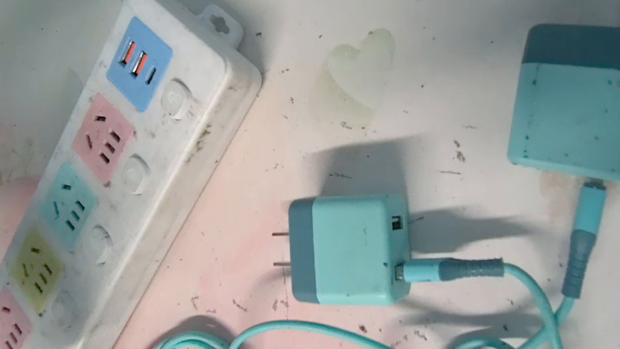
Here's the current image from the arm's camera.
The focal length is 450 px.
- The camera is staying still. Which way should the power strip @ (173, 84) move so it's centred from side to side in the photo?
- Right.
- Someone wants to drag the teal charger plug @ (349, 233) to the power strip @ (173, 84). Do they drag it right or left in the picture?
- Left.
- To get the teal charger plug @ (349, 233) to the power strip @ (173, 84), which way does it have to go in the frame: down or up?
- Up.
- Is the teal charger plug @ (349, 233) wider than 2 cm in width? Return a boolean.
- True
